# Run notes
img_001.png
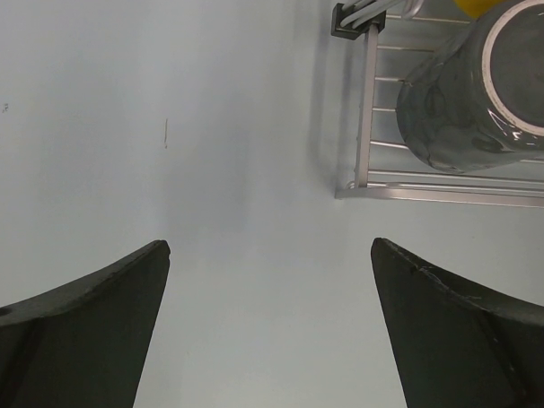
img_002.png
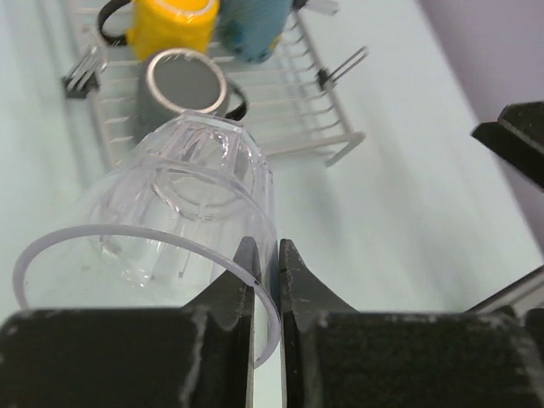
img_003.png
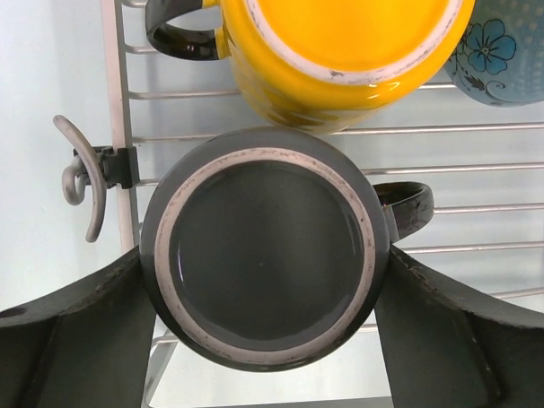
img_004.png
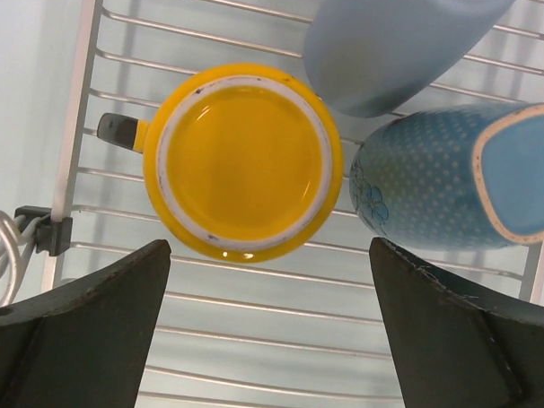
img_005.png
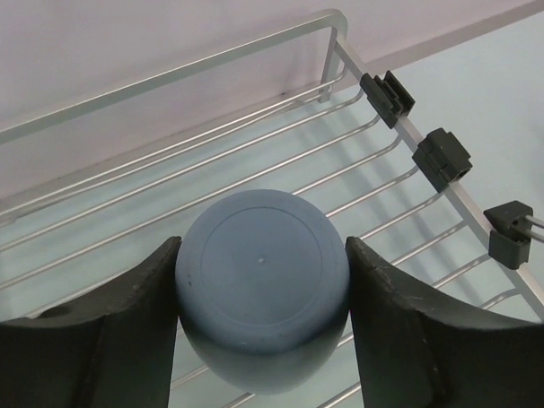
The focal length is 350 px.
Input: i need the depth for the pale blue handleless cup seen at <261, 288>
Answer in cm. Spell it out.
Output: Ten centimetres.
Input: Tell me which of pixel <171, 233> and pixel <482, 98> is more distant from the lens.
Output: Pixel <482, 98>.
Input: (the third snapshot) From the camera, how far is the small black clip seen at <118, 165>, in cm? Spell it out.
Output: Sixteen centimetres.
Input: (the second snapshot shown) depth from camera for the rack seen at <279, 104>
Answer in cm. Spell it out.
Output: Fifty-two centimetres.
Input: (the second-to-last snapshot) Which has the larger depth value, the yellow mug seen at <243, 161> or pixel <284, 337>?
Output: Pixel <284, 337>.
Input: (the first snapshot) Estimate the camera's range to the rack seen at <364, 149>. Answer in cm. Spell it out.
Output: Twenty-four centimetres.
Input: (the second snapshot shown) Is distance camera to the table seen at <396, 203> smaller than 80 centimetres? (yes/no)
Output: Yes.
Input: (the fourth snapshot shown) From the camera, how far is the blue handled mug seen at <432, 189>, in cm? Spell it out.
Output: Fifteen centimetres.
